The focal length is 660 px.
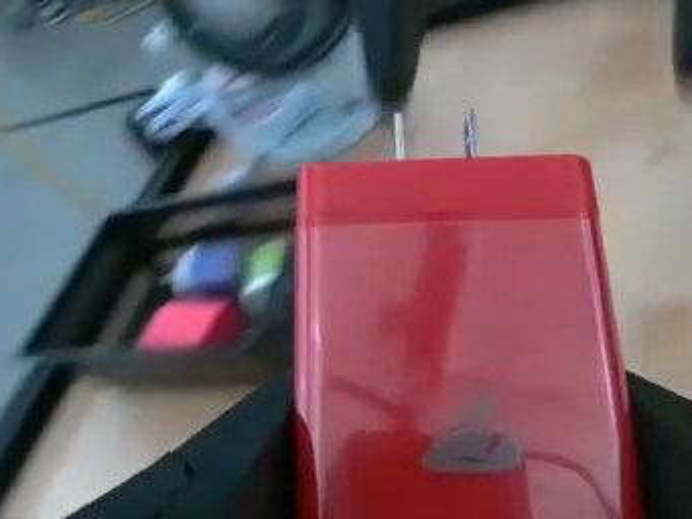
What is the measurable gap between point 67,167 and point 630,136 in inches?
118.04

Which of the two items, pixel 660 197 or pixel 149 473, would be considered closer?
pixel 149 473

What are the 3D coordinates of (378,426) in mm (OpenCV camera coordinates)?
(4, 22, 85)

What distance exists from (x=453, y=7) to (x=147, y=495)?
49.3cm

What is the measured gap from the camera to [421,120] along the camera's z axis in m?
0.439

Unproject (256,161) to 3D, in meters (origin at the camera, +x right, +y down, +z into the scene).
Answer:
(-0.063, -0.071, 0.480)

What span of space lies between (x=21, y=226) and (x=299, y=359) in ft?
9.762

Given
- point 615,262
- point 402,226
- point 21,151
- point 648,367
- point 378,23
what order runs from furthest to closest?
point 21,151 > point 615,262 > point 648,367 > point 378,23 > point 402,226

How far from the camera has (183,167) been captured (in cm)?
51.5

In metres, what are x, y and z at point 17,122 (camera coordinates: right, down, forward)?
(-1.766, -0.736, 3.659)

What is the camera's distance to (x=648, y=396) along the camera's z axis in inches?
3.49

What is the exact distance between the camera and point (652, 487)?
81 mm

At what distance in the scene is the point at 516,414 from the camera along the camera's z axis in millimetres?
84

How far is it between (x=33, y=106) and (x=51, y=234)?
1.471 m

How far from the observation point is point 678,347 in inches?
9.94

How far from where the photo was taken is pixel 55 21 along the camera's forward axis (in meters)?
4.784

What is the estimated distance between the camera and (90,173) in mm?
2843

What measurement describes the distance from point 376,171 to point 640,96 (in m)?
0.319

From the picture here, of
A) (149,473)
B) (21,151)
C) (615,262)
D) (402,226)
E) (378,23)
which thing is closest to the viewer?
(149,473)

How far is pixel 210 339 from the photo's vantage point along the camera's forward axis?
32.7 centimetres

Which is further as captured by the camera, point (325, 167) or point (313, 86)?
point (313, 86)

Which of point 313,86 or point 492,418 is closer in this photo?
point 492,418

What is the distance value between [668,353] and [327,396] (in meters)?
0.212
